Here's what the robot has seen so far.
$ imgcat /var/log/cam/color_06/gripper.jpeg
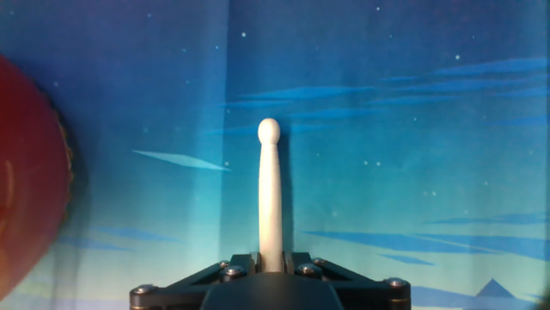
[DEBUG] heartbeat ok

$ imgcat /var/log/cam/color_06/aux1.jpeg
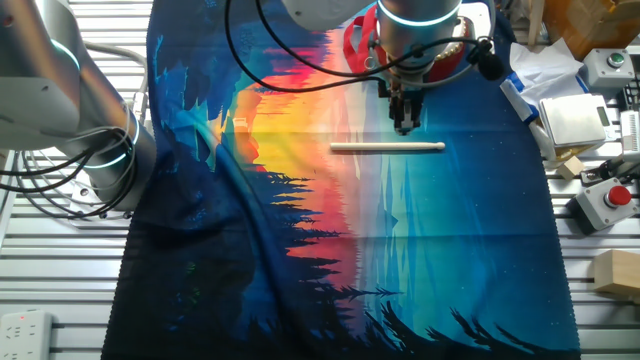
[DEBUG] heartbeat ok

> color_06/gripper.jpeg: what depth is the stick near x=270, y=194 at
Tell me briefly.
Around 226 millimetres.
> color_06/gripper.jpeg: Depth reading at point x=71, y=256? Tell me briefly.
It's roughly 267 millimetres from the lens.
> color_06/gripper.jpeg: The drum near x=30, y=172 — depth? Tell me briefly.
The depth is 212 millimetres.
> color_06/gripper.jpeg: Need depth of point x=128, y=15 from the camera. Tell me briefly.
268 millimetres or so.
